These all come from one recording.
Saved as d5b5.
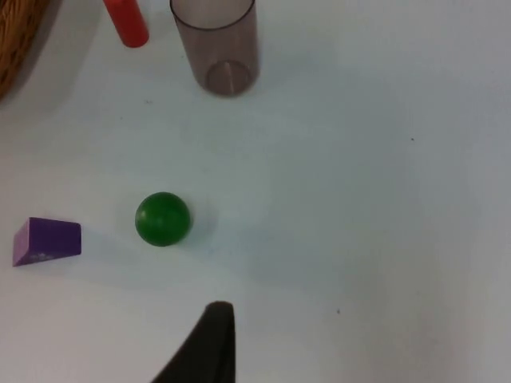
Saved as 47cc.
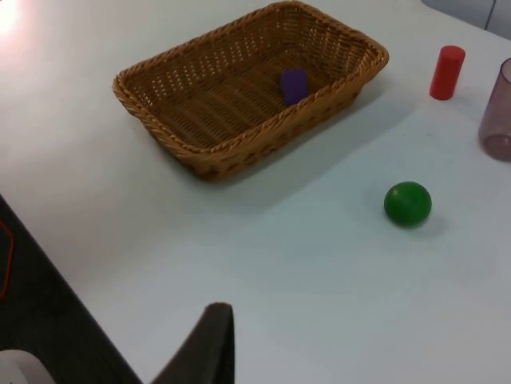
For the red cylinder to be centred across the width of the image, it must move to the left.
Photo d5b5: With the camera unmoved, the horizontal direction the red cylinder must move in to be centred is right.
